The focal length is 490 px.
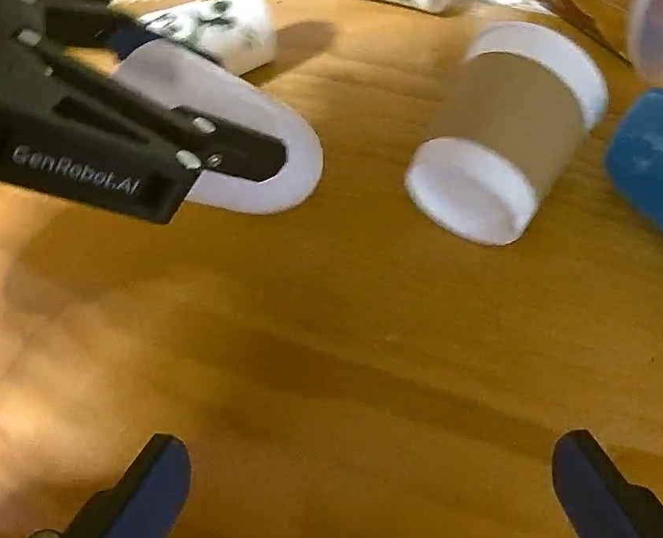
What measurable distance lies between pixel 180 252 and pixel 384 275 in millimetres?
106

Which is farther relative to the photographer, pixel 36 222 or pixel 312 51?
pixel 312 51

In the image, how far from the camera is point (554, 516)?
0.500 ft

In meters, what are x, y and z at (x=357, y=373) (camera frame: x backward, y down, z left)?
(-0.196, 0.043, -0.010)

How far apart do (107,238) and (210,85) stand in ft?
0.434

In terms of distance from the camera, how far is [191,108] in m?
0.165

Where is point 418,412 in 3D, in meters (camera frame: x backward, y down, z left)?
(-0.183, 0.056, -0.034)

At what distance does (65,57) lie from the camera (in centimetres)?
11.9

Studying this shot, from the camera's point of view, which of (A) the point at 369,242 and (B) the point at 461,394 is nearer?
(B) the point at 461,394

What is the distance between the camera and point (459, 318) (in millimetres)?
200

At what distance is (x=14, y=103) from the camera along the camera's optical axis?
9.2 centimetres

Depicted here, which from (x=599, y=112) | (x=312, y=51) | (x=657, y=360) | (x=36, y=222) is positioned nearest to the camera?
(x=657, y=360)

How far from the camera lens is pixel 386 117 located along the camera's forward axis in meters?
0.266

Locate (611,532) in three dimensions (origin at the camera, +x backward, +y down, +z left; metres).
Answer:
(-0.073, 0.051, -0.054)

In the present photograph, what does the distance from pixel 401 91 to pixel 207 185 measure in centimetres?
14.8

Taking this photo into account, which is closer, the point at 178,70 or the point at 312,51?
the point at 178,70

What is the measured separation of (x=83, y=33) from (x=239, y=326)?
0.145 m

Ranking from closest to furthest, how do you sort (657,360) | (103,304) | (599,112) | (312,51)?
(657,360) → (599,112) → (103,304) → (312,51)

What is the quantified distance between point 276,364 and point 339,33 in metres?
0.238

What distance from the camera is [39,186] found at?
10.5cm

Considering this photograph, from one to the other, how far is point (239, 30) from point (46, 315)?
0.200 meters

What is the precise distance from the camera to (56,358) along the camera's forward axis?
0.227 m

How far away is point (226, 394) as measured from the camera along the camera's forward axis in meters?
0.202
